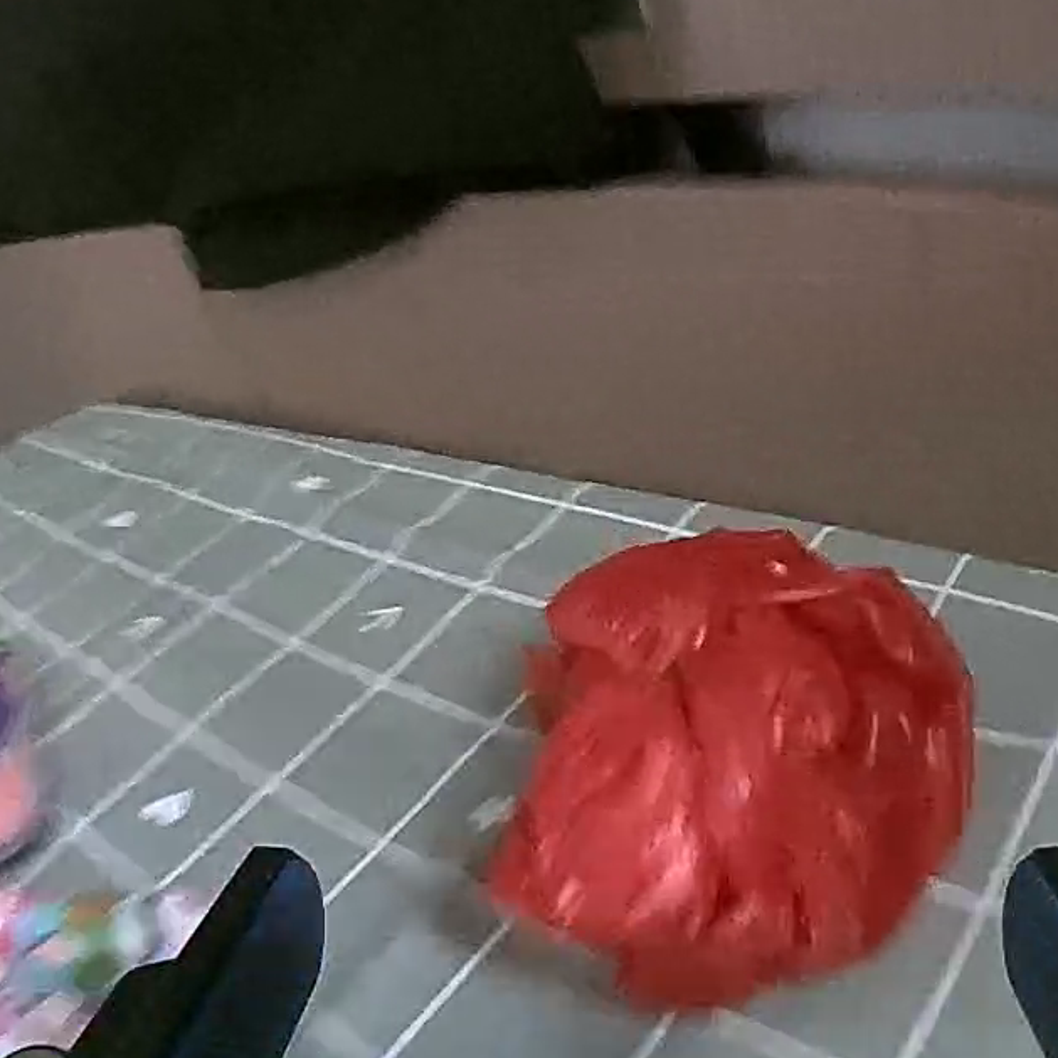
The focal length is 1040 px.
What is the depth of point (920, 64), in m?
0.23
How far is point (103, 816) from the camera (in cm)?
27.7
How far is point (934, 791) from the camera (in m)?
0.20
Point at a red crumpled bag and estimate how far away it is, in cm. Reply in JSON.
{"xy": [740, 759], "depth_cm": 19.1}
